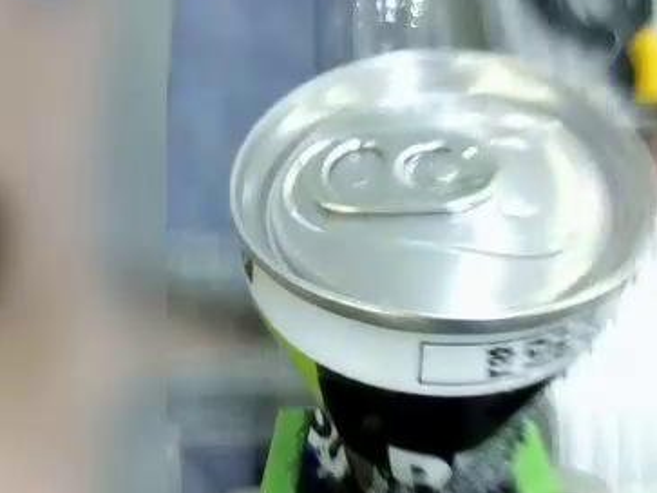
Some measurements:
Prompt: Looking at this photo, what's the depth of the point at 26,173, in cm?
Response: Around 36.9 centimetres.

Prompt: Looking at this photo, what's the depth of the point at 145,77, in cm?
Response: Around 38.6 centimetres.

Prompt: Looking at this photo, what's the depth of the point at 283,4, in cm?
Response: Around 42.7 centimetres.

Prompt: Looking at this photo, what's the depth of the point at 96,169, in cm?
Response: Around 37.9 centimetres.

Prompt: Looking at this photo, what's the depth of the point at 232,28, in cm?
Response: Around 41.6 centimetres.

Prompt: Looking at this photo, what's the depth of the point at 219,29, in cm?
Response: Around 41.4 centimetres.

